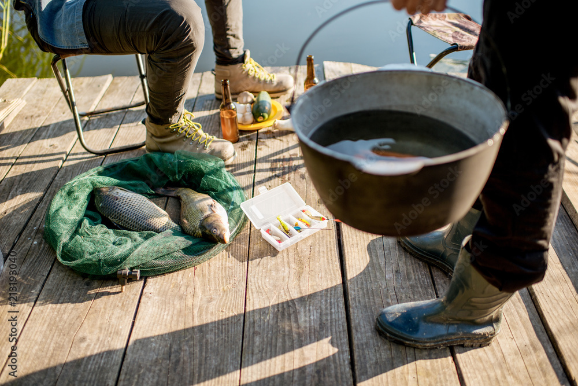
How far away does the blue rubber boot @ 448,312 sit from the point where this was shot? Give it in metres.
Answer:
Relative to the camera, the blue rubber boot @ 448,312 sits at a depth of 1.19 meters.
From where this photo was taken, how far away is the beige hiking boot @ 186,139? Give it in metres.
Answer:
The beige hiking boot @ 186,139 sits 1.78 meters from the camera.
How much distance separates the camera from the point at 126,198? Give it in metres.
Answer:
In camera coordinates, the point at 126,198 has a depth of 1.53 meters.
What is the direct line distance between the large metal pot @ 402,177 and the white plastic tackle box @ 287,213? Give it in metres.
Answer:
The actual distance between the large metal pot @ 402,177 and the white plastic tackle box @ 287,213 is close to 0.77 meters.
Depth reading at the point at 158,42? Give it in metres.
Answer:
Along the camera's viewing axis, the point at 158,42 is 1.58 meters out.
Estimate depth: the white plastic tackle box. Give it in metres.
Answer:
From the viewpoint of this photo, the white plastic tackle box is 1.55 meters away.
I'd like the distance from the camera to the large metal pot. Give it in metres.
Answer:
The camera's distance to the large metal pot comes out to 0.80 meters.
